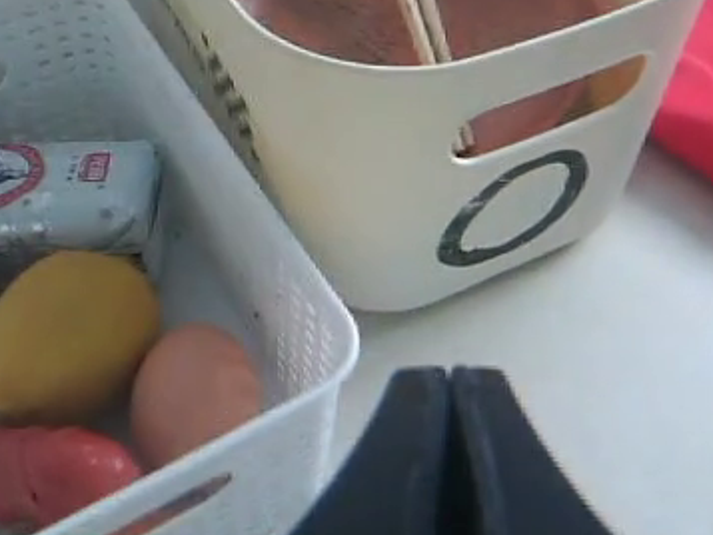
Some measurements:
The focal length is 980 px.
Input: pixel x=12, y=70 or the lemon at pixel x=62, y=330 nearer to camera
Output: The lemon at pixel x=62, y=330
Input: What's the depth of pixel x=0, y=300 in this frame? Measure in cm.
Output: 34.5 centimeters
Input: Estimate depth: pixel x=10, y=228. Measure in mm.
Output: 360 millimeters
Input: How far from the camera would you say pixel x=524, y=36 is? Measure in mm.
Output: 373 millimeters
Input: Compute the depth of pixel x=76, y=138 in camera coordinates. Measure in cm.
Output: 43.1 centimeters
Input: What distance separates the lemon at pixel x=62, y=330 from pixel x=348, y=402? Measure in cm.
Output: 10.5 centimeters
